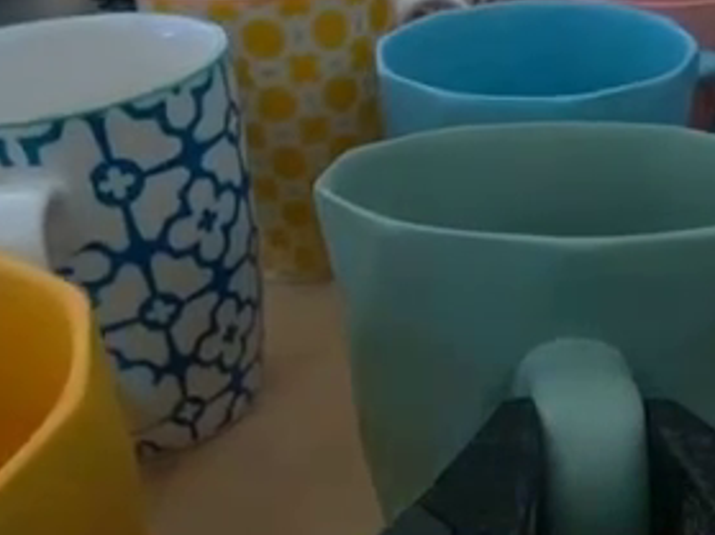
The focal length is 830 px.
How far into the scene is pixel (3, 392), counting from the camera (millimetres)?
153
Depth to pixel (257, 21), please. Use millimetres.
252
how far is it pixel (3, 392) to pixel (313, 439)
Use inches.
4.1
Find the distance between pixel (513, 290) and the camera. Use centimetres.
11.7
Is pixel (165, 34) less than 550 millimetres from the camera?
Yep
